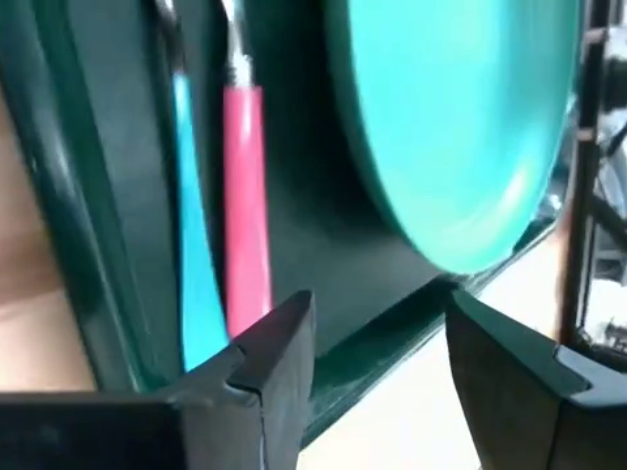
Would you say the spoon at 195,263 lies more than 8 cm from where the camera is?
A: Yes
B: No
A: Yes

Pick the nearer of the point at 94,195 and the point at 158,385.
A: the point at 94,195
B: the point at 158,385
A: the point at 94,195

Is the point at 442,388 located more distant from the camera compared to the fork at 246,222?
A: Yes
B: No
A: Yes

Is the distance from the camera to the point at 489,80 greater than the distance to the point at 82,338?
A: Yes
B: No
A: Yes

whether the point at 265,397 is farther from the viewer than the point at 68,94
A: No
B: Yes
A: No

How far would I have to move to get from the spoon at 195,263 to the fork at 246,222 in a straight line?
2.2 cm

